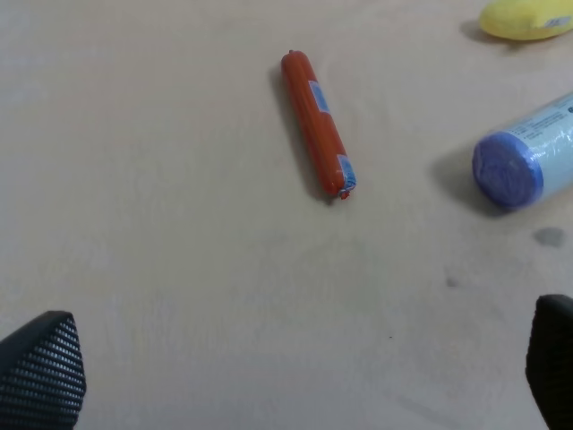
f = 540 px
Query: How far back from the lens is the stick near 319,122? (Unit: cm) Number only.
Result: 45.6
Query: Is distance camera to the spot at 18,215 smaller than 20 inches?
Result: yes
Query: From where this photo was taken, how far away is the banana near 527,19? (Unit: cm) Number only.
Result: 52.9
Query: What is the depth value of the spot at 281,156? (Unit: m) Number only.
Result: 0.465
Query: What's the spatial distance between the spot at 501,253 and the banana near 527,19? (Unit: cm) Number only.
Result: 25.5
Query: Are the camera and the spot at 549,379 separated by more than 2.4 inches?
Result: yes
